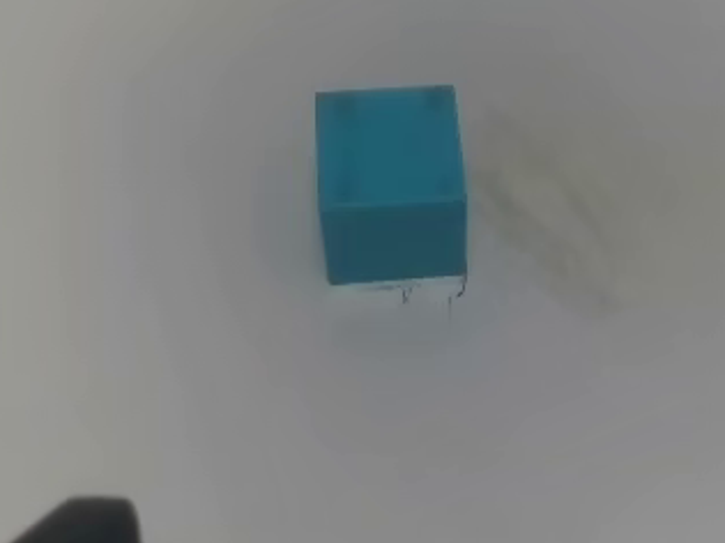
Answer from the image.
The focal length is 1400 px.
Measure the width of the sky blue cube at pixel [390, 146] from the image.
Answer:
38 millimeters
